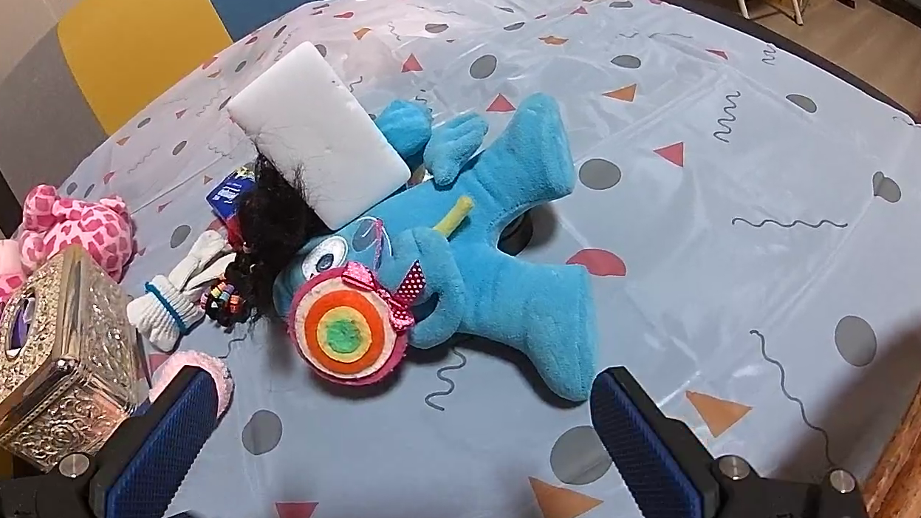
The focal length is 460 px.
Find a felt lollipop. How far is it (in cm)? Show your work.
Location: (348, 326)
Opposite edges: (356, 385), (357, 262)
Size in pixels = √((357 - 356)² + (385 - 262)²) = 123 px
Actual size ≈ 6.3 cm
Distance from the camera = focal length · actual size / size in pixels = 460 · 6.3 / 123 = 23.6 cm
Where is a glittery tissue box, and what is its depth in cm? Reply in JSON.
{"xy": [70, 376], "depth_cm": 22.5}
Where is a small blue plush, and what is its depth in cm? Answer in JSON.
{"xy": [538, 309], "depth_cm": 20.0}
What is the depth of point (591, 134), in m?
0.330
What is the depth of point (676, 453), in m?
0.067
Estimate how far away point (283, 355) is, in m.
0.294
